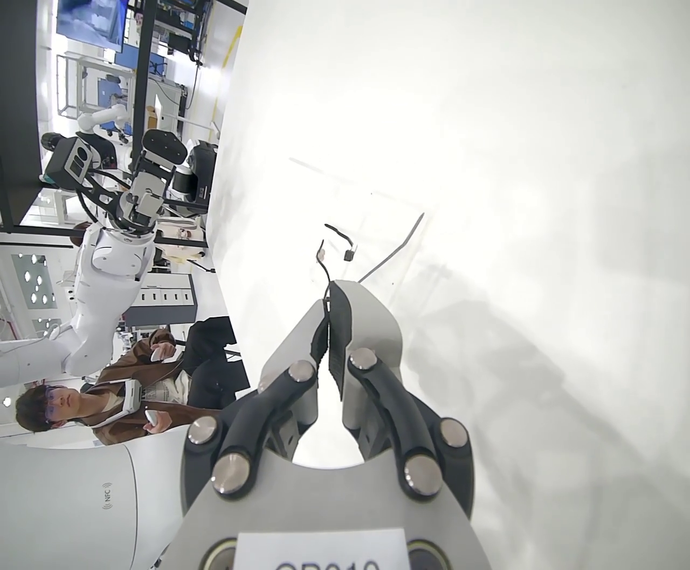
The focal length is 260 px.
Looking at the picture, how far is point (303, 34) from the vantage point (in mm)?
257

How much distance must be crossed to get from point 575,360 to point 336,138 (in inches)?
8.36

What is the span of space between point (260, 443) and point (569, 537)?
133 mm

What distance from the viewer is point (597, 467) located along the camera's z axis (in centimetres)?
8.9

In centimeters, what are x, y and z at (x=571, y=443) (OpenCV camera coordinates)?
(9.2, 6.3, 9.6)

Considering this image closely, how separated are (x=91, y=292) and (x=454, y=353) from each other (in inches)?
23.41

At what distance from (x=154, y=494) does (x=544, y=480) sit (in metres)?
0.534

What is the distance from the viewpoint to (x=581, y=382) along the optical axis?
9.4 centimetres

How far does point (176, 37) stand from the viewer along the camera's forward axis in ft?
9.347

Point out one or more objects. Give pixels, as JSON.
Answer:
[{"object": "clear box", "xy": [388, 216]}]

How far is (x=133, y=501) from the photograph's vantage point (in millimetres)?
368

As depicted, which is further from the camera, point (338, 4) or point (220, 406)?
point (220, 406)

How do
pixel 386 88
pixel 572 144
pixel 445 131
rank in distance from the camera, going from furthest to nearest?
pixel 386 88, pixel 445 131, pixel 572 144

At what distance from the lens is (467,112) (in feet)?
0.421

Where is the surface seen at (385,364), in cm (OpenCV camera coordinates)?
(1.4, 2.5, 8.1)

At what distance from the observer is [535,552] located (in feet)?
0.334

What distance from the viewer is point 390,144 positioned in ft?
0.555

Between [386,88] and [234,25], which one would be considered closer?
[386,88]
